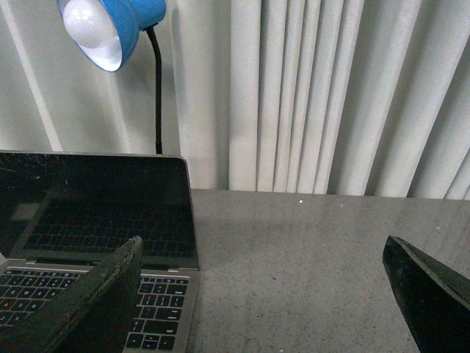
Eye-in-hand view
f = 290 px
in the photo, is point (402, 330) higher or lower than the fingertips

Lower.

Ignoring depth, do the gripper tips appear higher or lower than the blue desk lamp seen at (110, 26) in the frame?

Lower.

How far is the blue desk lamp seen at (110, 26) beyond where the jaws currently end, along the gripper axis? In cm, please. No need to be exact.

Approx. 33 cm.

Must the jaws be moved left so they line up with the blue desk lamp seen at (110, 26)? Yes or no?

Yes.

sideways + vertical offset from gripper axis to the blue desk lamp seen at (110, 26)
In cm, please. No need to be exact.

16 cm left, 5 cm up.

